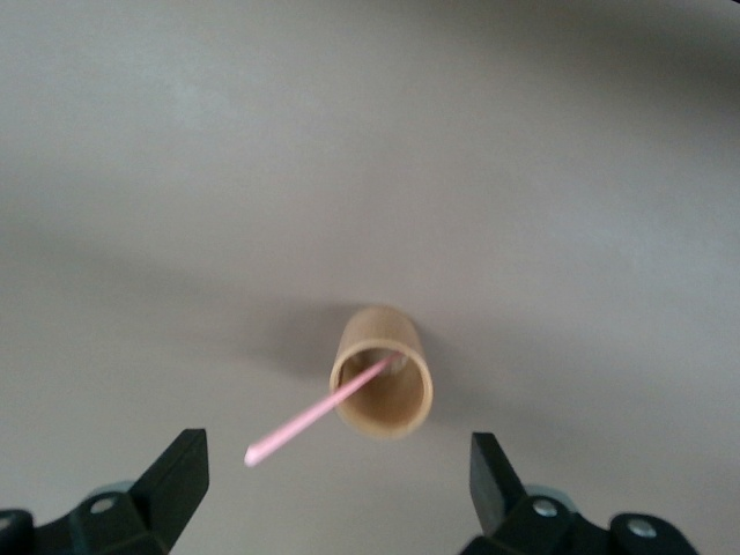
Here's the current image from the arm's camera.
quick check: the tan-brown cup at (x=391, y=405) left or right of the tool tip Right.
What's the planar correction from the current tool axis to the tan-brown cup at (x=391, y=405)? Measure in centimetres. Right 3.0 cm, down 8.1 cm.
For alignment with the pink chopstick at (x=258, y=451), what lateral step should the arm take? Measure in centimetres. Left 6.2 cm.
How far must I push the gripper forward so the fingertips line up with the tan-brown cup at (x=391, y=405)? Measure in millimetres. 230 mm.
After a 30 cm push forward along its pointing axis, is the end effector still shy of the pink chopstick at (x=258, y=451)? No.
